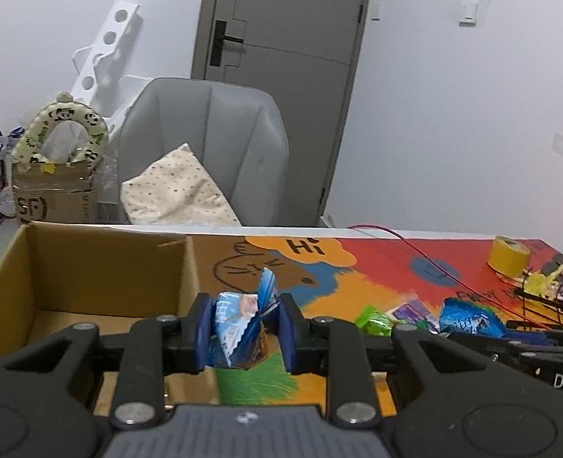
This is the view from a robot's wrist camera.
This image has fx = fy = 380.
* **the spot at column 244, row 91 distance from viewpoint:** 1.1 metres
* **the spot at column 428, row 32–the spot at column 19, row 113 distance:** 2.0 metres
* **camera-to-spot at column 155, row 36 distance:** 1.6 metres
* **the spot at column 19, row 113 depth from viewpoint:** 1.5 metres
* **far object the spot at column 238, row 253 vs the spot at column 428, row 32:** the spot at column 428, row 32
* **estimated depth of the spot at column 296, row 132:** 2.0 metres
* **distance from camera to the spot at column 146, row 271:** 0.3 metres
